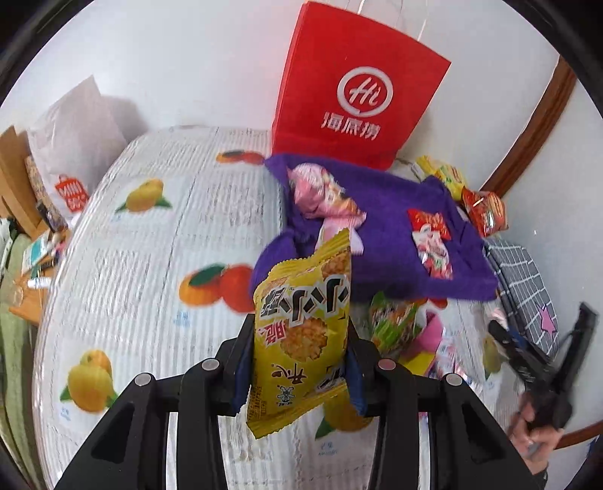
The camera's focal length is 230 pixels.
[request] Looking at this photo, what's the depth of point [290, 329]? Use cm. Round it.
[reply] I'd say 9 cm.
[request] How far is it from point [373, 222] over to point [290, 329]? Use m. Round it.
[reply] Around 0.27 m, point to point.
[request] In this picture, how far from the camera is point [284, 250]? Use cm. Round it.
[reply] 21 cm or so.
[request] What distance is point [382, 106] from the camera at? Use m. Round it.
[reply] 0.28 m or so.
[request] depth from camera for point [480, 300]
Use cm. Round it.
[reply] That's 28 cm.
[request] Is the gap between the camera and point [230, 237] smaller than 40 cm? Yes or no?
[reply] Yes
